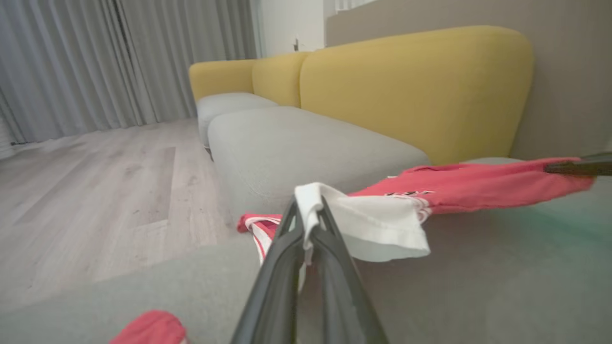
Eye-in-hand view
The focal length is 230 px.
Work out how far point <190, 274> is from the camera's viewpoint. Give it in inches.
11 in.
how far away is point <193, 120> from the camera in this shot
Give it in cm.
292 cm.
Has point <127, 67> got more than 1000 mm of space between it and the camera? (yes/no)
Yes.
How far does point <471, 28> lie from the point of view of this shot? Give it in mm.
637 mm.
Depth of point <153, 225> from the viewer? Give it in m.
0.99 m.
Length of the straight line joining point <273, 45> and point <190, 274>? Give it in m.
2.80 m.
